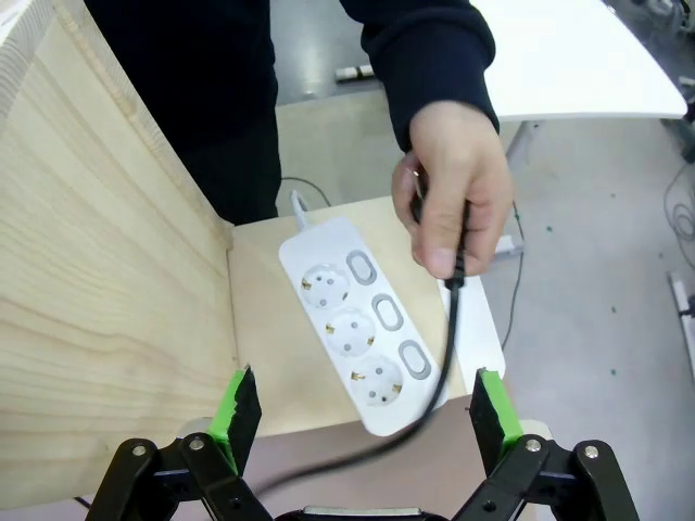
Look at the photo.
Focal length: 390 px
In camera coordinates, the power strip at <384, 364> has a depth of 28.6 centimeters.
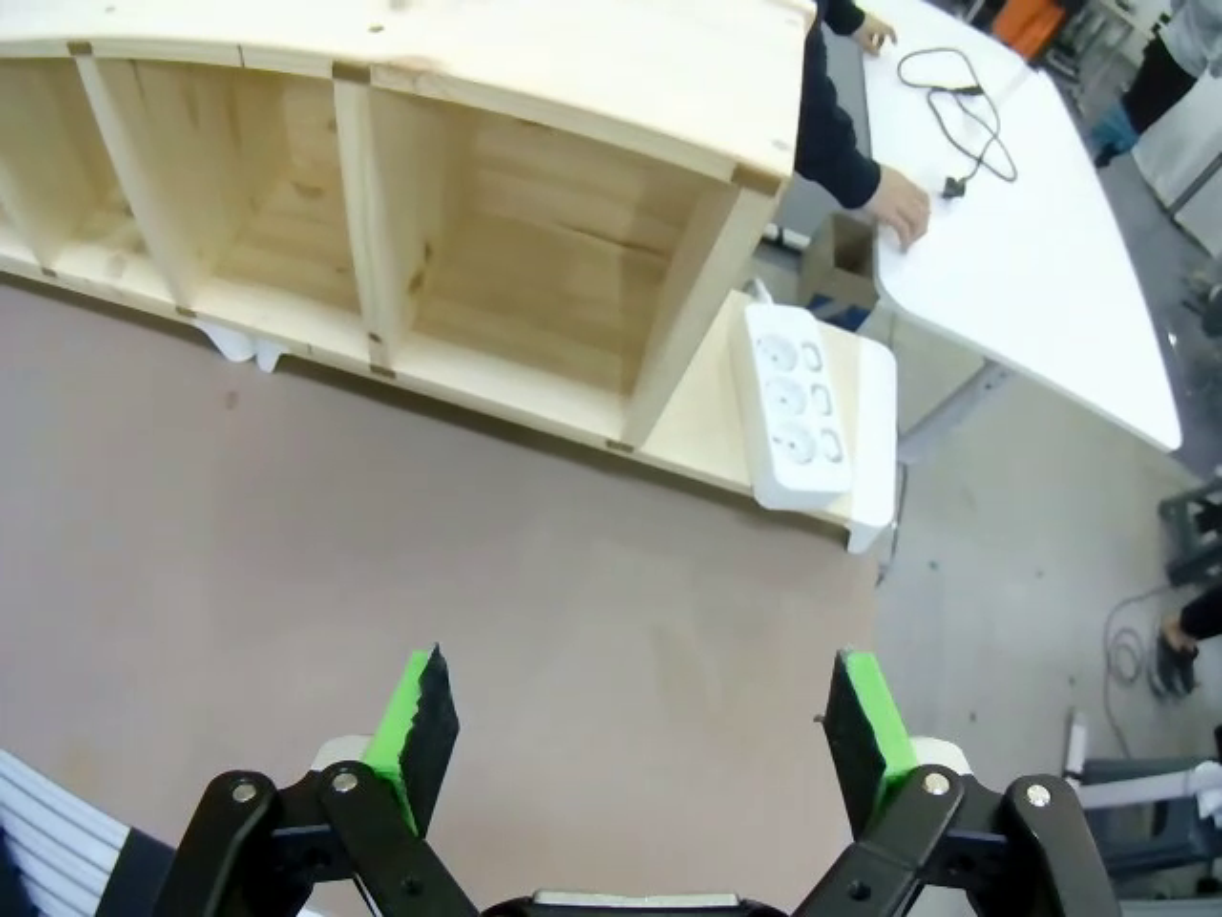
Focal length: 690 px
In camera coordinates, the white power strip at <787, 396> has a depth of 53.9 centimeters.
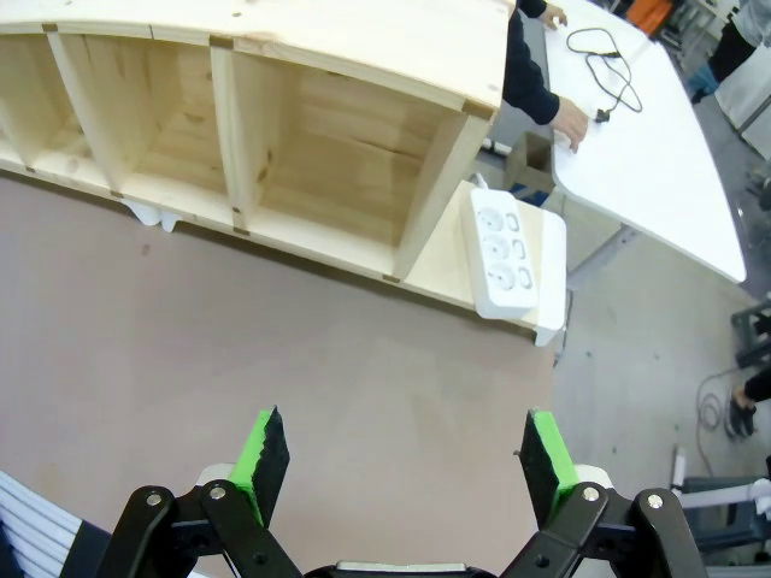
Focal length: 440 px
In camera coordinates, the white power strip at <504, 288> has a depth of 51.4 centimeters.
